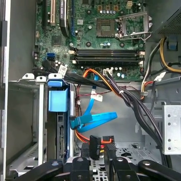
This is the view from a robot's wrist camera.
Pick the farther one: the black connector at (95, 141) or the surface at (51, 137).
the surface at (51, 137)
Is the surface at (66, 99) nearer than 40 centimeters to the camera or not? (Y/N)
Y
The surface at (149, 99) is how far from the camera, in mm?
299 millimeters
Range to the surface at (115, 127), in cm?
34 centimeters
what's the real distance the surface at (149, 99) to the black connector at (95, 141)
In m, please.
0.18 meters
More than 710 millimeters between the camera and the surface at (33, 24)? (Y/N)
N
